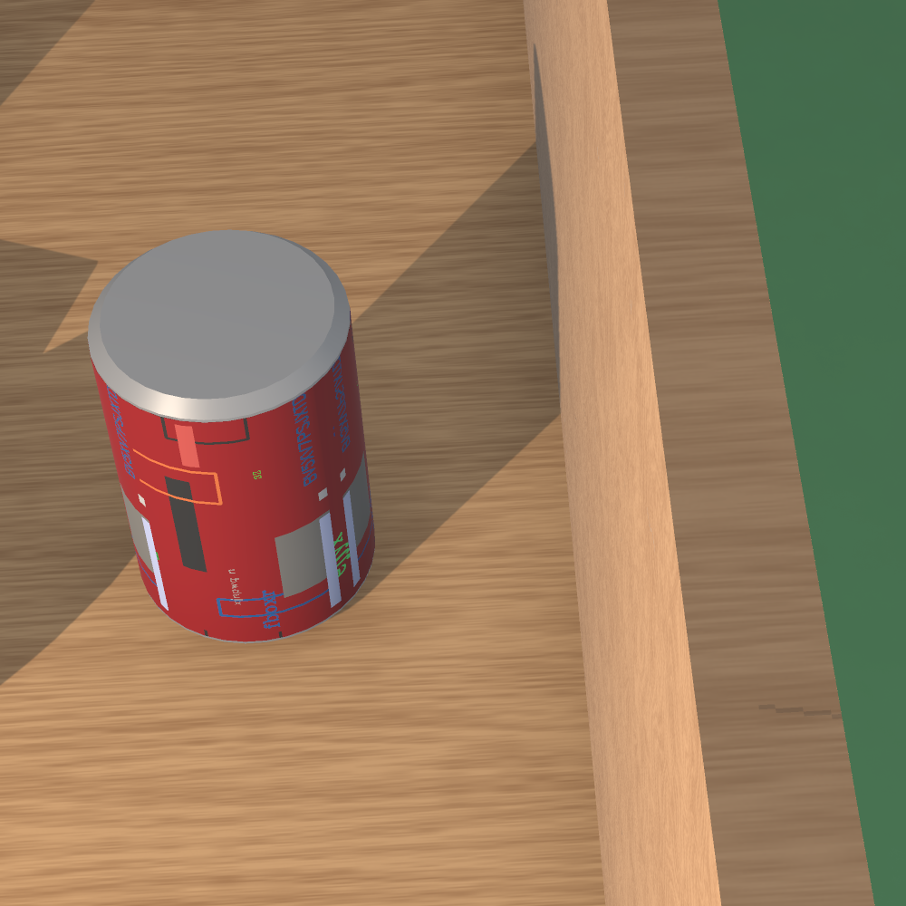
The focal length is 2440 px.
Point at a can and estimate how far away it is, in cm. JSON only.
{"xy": [236, 432], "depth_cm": 66.6}
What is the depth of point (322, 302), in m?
0.683
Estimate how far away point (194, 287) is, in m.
0.689
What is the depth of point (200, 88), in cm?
91.4
